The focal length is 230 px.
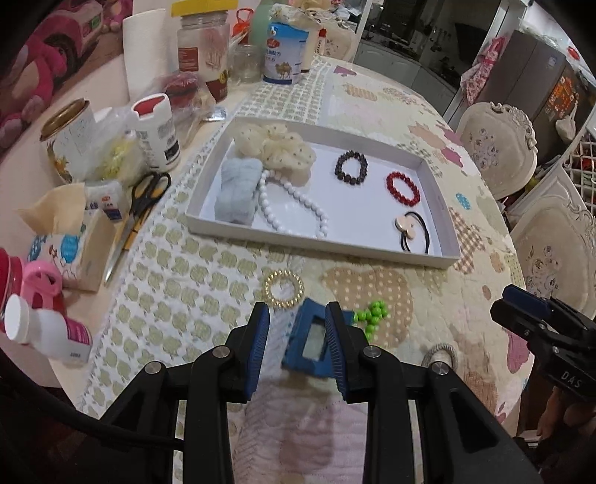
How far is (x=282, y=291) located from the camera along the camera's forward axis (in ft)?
0.733

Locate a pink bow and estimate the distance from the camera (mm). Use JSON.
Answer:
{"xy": [406, 227], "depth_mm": 282}

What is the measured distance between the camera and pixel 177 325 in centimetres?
18.7

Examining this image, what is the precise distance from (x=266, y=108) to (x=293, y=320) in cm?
40.1

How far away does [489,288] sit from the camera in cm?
27.2

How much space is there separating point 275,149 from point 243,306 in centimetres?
19.1

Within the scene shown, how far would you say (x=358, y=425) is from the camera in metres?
0.167

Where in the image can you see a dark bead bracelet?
(337, 168)

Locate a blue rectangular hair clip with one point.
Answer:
(309, 339)

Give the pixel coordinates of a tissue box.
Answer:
(71,250)

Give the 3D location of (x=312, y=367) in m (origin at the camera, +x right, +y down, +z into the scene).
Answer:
(0.012, 0.096, 0.169)

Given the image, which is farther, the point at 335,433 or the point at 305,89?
the point at 305,89

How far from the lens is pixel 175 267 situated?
0.698ft

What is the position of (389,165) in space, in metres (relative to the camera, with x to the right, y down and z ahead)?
(0.157, -0.145, 0.354)

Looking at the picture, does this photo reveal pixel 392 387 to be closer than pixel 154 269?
Yes

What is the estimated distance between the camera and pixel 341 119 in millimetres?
414

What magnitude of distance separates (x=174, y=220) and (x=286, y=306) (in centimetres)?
15.8

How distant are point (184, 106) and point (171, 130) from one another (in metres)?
0.099

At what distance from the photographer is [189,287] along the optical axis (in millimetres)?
208

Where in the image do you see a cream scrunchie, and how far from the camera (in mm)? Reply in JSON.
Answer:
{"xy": [276, 149], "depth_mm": 267}

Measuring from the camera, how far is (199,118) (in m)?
0.327

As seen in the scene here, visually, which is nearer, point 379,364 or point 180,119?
point 379,364

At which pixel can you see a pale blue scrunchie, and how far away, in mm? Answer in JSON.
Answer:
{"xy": [238, 194], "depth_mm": 225}
